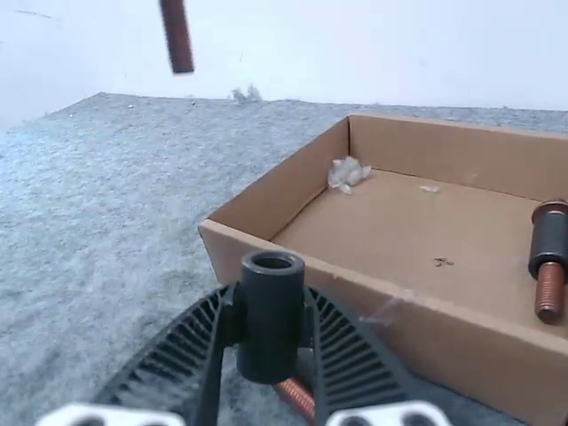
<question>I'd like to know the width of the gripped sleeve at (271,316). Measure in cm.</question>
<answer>1.7cm.</answer>
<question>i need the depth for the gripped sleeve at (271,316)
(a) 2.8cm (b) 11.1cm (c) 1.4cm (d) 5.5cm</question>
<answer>b</answer>
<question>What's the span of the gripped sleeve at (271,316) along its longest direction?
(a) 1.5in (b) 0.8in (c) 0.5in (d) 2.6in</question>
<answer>a</answer>
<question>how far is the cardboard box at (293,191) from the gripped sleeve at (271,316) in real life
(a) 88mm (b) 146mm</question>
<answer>b</answer>
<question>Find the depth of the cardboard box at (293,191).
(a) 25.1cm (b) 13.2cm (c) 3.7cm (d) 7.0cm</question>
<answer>a</answer>
